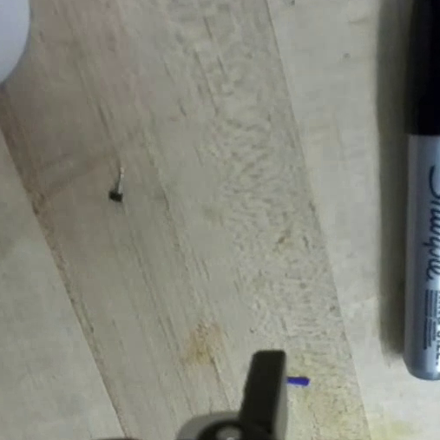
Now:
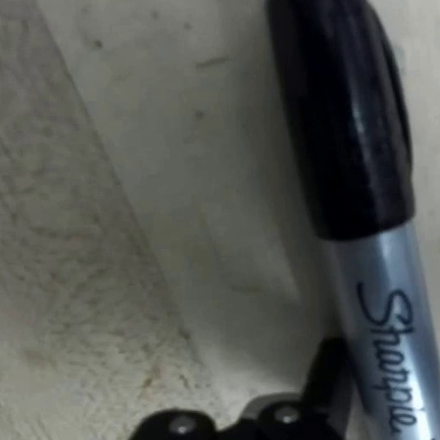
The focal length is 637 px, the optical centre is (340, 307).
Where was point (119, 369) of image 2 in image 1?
[264, 228]
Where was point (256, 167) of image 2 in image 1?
[377, 95]
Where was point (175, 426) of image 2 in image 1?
on the gripper
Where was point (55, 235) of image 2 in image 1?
[240, 126]
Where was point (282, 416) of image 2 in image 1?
on the gripper
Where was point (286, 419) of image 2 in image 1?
on the gripper
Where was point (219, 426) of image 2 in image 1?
on the gripper
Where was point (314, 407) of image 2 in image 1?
on the gripper
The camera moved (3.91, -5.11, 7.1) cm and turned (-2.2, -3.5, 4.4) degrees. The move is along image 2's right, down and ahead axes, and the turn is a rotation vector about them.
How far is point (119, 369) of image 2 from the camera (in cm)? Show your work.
Match in image 1: (264, 228)
Lens distortion: small
Without the rotation = (264, 228) rotated by (2.2, 3.5, -4.4) degrees = (296, 208)
Parallax in x = 296 - 119 = 177 px
Pixels from centre = 296 - 340 = -44 px
Depth = (focal length * move right - pixels from centre * move ahead) / parallax = (637 * 3.91 - (-44) * 7.1) / 177 = (2490.67 - (-312.4)) / 177 = 2803.07 / 177 = 15.8 cm
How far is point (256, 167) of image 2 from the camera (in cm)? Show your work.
Match in image 1: (377, 95)
Lens distortion: small
Without the rotation = (377, 95) rotated by (2.2, 3.5, -4.4) degrees = (399, 63)
Parallax in x = 399 - 256 = 143 px
Pixels from centre = 399 - 340 = 59 px
Depth = (focal length * move right - pixels from centre * move ahead) / parallax = (637 * 3.91 - 59 * 7.1) / 143 = (2490.67 - 418.9) / 143 = 2071.77 / 143 = 14.5 cm
